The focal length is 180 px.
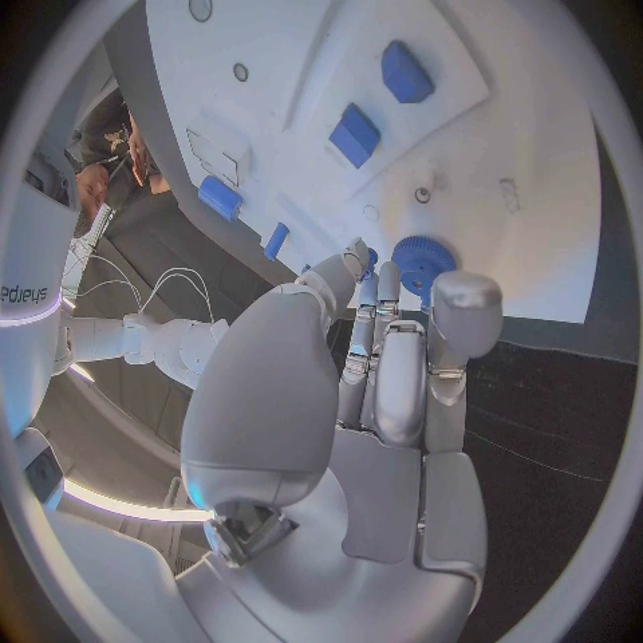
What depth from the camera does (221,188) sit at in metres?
0.208

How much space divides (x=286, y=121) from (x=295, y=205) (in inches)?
3.66

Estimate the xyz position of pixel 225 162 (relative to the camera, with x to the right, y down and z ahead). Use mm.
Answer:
(-99, -129, 140)

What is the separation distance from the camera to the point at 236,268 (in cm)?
111.0

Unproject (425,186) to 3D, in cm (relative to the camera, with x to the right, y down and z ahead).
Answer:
(6.5, -7.1, 9.5)

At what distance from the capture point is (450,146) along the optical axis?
0.065m

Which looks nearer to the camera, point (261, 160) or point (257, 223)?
point (261, 160)

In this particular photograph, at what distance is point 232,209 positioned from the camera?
22.3 centimetres

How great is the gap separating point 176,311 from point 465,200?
1.391 meters

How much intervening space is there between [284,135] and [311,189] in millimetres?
49

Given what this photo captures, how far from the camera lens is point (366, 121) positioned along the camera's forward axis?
0.075 m

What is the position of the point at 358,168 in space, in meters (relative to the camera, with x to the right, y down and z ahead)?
(0.018, -0.067, 0.084)

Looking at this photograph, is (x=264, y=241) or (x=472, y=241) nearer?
(x=472, y=241)

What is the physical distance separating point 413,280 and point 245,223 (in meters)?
0.297

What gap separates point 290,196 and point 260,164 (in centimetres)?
4.2

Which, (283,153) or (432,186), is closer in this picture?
(432,186)

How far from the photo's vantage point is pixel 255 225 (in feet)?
0.951

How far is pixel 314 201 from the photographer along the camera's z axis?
16.8 cm

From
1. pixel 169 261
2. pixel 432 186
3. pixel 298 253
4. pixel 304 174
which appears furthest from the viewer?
pixel 169 261

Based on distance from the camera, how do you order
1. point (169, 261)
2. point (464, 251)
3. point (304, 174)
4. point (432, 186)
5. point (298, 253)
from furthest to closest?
point (169, 261) → point (298, 253) → point (304, 174) → point (464, 251) → point (432, 186)

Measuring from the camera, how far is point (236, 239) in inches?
17.96

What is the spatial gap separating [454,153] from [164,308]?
1375 millimetres

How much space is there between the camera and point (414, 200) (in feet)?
0.359
